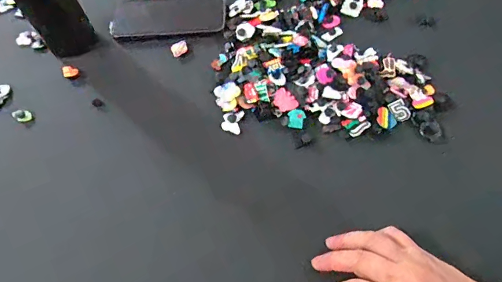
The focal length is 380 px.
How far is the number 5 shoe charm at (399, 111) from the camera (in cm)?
45.1
